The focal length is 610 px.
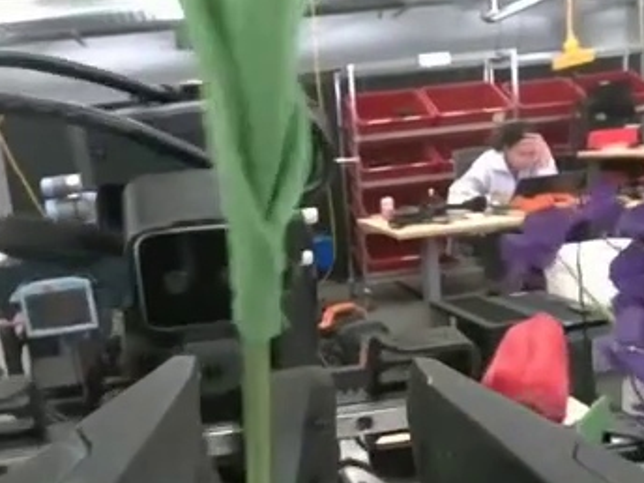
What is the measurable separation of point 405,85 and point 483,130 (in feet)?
2.16

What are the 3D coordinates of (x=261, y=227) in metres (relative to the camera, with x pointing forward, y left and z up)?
(0.119, 0.012, 0.003)

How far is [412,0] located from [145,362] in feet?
15.96

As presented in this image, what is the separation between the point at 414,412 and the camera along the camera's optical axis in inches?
4.05

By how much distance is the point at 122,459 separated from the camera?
0.06m

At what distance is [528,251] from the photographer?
25.1 cm

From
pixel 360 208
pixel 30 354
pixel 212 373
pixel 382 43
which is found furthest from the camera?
pixel 382 43

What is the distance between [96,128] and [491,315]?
223.9 centimetres

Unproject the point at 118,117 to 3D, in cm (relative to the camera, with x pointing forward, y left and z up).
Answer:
(22.7, 7.8, 4.8)

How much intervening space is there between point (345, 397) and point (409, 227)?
2.98 m

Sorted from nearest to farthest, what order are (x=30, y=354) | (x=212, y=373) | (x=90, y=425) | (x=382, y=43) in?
1. (x=90, y=425)
2. (x=212, y=373)
3. (x=30, y=354)
4. (x=382, y=43)

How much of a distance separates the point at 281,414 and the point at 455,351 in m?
0.07

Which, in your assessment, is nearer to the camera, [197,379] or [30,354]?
[197,379]

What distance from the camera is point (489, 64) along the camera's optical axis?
14.648 ft

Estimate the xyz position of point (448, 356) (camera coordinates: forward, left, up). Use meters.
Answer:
(0.208, -0.042, -0.039)

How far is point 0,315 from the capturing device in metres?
2.43

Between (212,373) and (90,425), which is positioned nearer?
(90,425)

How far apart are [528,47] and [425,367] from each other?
16.419 feet

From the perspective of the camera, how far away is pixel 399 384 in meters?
0.22

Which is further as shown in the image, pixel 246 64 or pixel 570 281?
pixel 570 281

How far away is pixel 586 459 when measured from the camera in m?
0.07

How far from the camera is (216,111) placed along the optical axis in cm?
11.4

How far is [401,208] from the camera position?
3.48 meters
